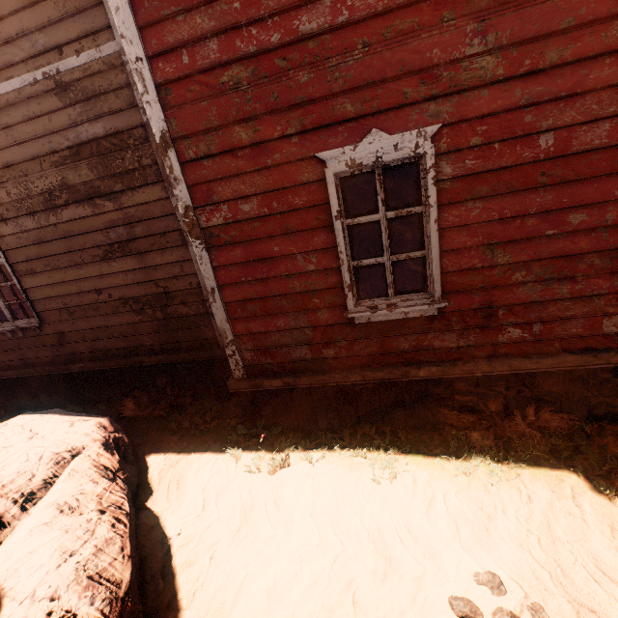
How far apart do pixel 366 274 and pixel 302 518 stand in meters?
5.23

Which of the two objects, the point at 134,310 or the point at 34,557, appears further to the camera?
the point at 134,310

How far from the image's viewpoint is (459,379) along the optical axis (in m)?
3.61

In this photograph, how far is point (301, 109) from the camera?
272 cm

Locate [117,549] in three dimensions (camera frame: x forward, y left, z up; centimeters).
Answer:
(257, 160, -201)

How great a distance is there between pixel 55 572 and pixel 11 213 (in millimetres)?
4872

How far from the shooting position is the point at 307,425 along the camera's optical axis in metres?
4.25

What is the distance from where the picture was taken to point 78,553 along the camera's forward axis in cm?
245

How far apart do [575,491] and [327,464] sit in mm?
2419

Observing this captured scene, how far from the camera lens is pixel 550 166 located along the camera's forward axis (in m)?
2.59

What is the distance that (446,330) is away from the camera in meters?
3.29

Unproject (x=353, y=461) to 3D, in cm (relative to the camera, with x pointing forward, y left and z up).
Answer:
(368, -53, -181)

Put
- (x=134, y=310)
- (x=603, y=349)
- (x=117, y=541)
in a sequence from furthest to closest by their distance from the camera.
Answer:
(x=134, y=310), (x=603, y=349), (x=117, y=541)

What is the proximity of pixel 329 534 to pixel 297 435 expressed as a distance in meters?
1.40

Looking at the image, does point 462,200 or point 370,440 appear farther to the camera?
point 370,440

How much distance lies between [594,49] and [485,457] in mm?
3647

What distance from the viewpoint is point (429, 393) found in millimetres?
3746

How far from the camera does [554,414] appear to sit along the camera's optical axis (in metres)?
3.37

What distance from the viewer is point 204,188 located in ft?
10.3

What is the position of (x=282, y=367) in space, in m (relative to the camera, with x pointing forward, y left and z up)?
(3.82, 0.33, -0.72)

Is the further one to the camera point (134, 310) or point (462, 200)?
point (134, 310)

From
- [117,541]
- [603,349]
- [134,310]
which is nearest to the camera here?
[117,541]

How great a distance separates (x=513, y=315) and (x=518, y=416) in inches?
43.8
